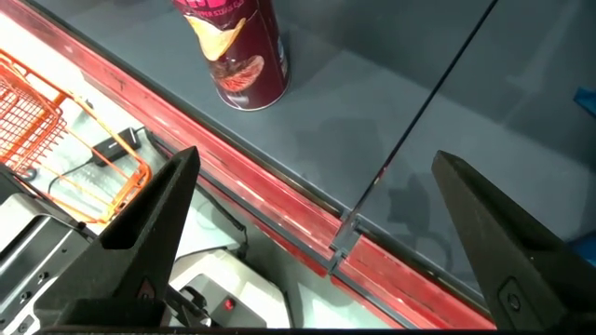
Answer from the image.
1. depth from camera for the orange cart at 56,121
Roughly 33.8 in from the viewpoint.
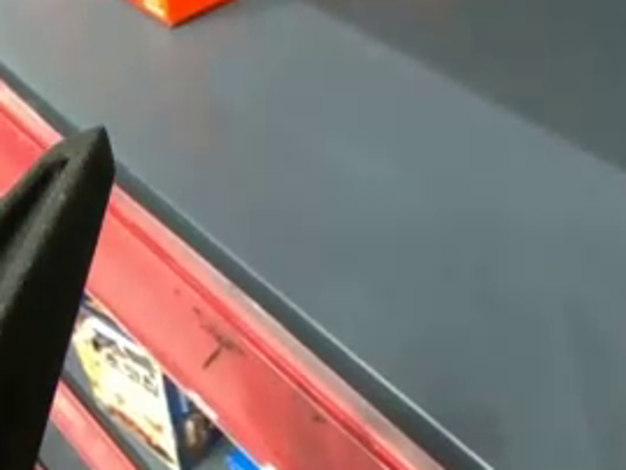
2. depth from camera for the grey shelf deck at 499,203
Roughly 11.0 in from the viewpoint.
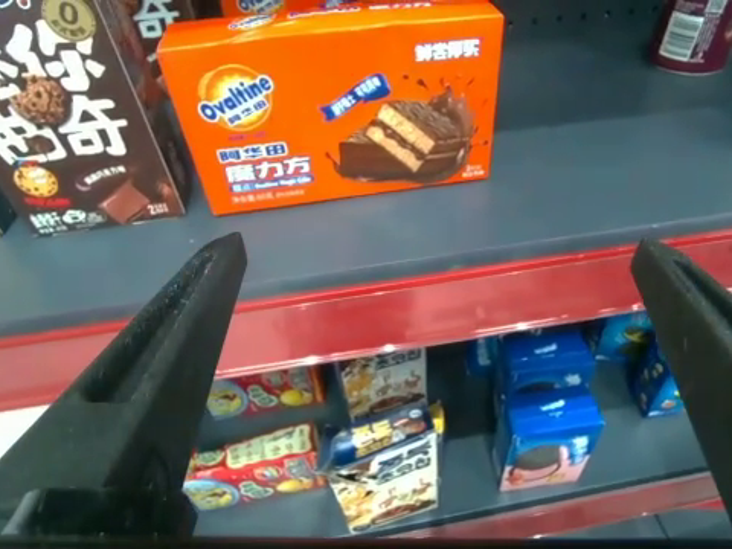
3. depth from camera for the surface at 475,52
Roughly 10.5 in from the viewpoint.
